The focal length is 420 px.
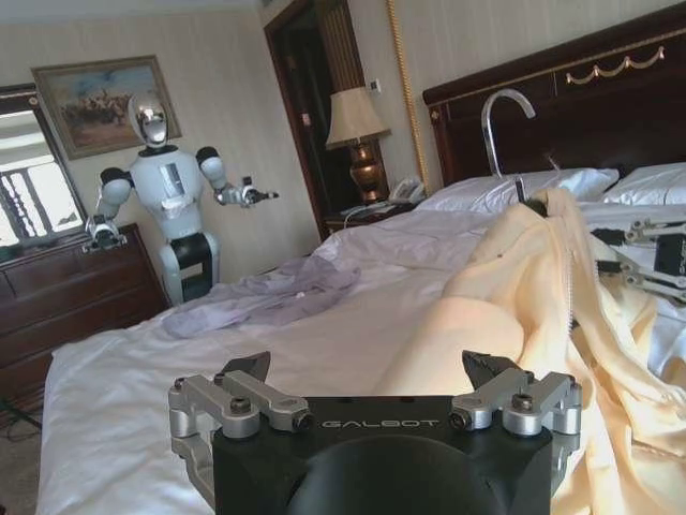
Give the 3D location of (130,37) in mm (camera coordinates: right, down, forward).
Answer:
(-1582, -1659, 3075)

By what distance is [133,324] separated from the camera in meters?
2.872

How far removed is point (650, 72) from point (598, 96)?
18.6 centimetres

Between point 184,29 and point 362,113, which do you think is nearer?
point 362,113

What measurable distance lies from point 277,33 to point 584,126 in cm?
270.7

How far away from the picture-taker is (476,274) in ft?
1.073

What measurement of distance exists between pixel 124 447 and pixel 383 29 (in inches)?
101.29

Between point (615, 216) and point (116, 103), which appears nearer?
point (615, 216)

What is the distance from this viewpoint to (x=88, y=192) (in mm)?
3033

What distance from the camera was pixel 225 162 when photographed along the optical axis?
357.2 cm

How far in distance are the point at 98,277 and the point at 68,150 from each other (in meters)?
0.960

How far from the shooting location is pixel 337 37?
9.373 ft

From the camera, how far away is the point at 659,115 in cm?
155.5

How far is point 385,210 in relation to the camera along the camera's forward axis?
2442 mm

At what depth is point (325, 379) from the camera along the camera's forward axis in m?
0.843

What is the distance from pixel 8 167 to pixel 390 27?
259.7cm

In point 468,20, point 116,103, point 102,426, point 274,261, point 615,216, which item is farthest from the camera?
point 274,261

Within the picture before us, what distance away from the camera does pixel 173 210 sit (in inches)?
72.58

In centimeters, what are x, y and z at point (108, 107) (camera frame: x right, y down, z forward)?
(-171.4, -112.3, 303.3)

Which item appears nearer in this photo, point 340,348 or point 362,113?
point 340,348

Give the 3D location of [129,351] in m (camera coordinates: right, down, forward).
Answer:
(-0.658, 0.269, 1.277)

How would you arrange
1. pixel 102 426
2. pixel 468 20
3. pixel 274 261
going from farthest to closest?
pixel 274 261 > pixel 468 20 > pixel 102 426

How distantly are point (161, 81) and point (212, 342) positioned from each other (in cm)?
279.9
